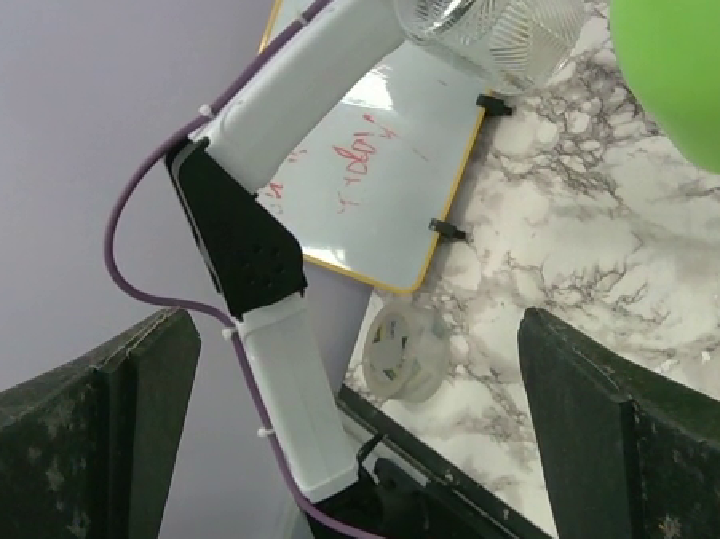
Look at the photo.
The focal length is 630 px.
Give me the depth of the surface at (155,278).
78.1 cm
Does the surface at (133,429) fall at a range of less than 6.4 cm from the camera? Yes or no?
no
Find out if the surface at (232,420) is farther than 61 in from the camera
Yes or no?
no
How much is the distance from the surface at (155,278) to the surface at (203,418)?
19.8 cm
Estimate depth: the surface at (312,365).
51.9 cm
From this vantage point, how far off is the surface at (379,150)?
72.3 cm
